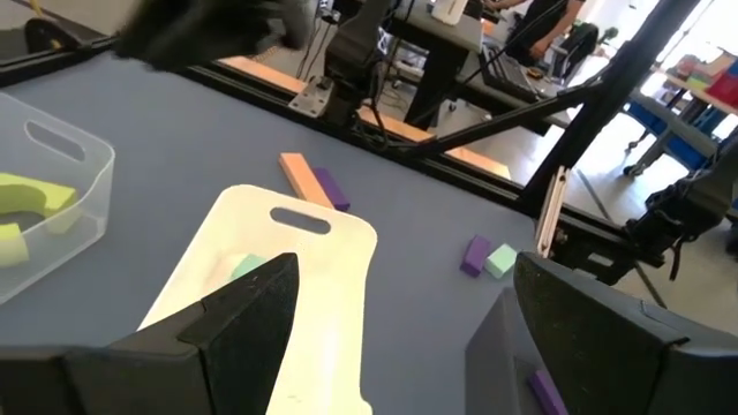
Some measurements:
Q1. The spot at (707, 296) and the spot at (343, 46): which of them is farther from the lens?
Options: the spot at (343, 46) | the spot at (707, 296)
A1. the spot at (707, 296)

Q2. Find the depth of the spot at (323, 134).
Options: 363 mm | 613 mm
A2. 613 mm

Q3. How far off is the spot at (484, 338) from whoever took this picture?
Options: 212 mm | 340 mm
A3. 340 mm

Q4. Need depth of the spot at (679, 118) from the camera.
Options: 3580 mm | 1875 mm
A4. 3580 mm

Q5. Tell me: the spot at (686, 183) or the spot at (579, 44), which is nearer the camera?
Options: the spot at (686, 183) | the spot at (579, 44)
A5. the spot at (686, 183)

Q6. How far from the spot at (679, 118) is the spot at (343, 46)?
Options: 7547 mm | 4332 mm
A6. 4332 mm

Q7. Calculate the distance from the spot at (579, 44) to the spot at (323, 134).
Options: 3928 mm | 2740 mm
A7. 3928 mm

